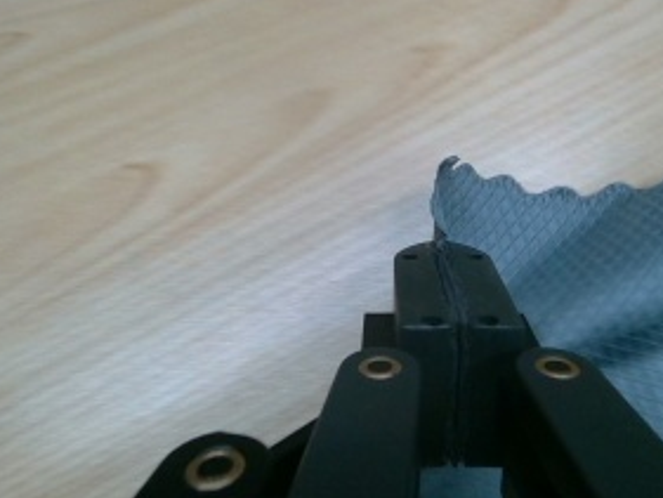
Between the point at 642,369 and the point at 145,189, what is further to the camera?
the point at 145,189

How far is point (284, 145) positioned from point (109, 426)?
0.077 metres

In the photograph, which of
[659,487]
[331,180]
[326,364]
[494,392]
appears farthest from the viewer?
[331,180]

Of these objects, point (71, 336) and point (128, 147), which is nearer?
point (71, 336)

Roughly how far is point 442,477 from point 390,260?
0.052 m

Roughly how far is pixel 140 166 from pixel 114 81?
31mm

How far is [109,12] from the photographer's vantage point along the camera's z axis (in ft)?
0.537

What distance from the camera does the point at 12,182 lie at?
139mm

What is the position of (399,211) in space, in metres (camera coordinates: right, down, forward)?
(0.017, -0.009, 0.126)

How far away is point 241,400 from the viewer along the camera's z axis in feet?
0.361

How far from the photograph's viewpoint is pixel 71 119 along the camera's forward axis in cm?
14.7

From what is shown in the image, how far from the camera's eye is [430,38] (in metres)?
0.151

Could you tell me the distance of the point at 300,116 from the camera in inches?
5.57

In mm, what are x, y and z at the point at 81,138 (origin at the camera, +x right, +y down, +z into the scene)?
(-66, -29, 144)

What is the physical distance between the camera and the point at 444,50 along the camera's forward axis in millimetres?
148

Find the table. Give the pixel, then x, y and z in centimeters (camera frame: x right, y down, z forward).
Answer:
[123,152], at (-5.4, -2.5, 14.1)

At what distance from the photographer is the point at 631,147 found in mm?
129

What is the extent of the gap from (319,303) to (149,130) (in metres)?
0.068
